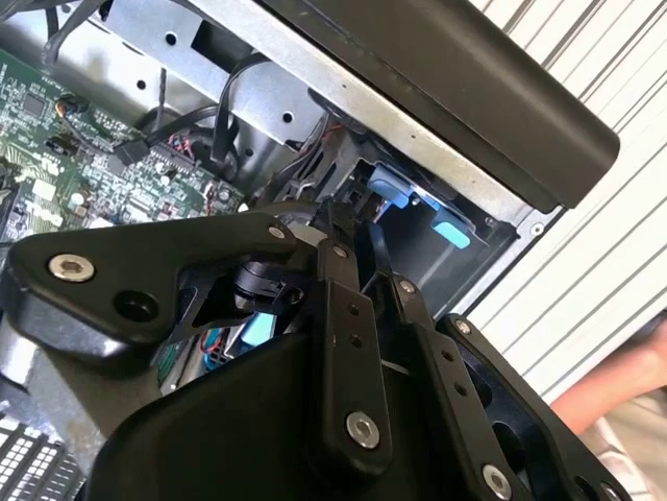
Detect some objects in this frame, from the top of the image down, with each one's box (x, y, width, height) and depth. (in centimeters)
- black cable: [45, 7, 14, 32]; 15.9 cm
- green circuit board: [0, 51, 242, 191]; 28.7 cm
- black cable: [211, 53, 59, 110]; 21.0 cm
- black cable connector: [57, 94, 33, 21]; 25.6 cm
- black cable: [145, 105, 73, 42]; 26.7 cm
- black cable: [133, 108, 47, 28]; 28.6 cm
- black cable: [182, 128, 31, 19]; 27.2 cm
- black cable connector: [113, 139, 37, 27]; 25.9 cm
- blue plastic latch: [367, 167, 46, 42]; 15.6 cm
- blue plastic latch: [431, 209, 40, 40]; 16.2 cm

